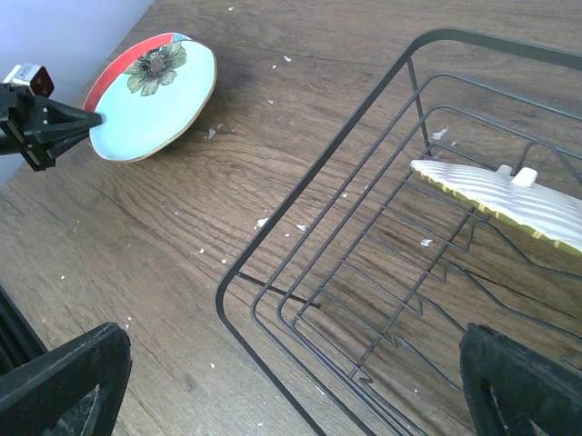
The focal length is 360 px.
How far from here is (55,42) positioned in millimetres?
638

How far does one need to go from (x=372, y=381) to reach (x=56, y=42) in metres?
0.757

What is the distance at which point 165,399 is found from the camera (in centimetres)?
33.5

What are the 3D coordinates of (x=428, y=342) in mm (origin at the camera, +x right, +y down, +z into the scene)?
(108, 97, 273)

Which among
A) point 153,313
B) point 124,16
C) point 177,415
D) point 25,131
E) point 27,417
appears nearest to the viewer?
point 27,417

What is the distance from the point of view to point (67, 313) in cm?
42.8

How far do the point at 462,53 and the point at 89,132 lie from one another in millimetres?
466

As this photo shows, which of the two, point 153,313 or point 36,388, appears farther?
point 153,313

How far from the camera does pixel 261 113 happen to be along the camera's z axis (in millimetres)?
442

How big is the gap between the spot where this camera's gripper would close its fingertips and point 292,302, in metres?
0.237

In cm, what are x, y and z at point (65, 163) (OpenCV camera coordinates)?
(-35.6, -8.6, 56.0)

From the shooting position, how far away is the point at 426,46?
0.390 meters

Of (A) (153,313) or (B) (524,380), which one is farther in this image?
(A) (153,313)

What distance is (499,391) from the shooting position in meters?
0.077

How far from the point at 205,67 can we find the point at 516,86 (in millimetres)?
345

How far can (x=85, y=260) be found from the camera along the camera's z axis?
454 mm

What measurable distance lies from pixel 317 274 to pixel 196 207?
17.5 cm

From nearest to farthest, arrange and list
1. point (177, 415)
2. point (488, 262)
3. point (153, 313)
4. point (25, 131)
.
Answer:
point (488, 262) → point (177, 415) → point (153, 313) → point (25, 131)

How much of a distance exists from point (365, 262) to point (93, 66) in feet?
2.262

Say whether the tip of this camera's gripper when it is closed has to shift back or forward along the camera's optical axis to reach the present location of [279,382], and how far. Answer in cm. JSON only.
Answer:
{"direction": "forward", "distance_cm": 10.5}

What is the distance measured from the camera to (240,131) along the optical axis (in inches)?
17.47

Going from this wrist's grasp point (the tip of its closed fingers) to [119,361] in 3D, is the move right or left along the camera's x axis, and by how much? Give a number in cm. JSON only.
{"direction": "left", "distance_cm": 4.5}

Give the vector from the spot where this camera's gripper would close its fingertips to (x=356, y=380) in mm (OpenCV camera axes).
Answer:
(52, 95, 187)

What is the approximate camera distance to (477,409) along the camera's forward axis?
0.085 meters

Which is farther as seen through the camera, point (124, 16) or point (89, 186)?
point (124, 16)

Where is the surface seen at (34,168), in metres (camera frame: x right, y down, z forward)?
(-0.345, -0.067, 0.474)

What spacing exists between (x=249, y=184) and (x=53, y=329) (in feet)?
0.980
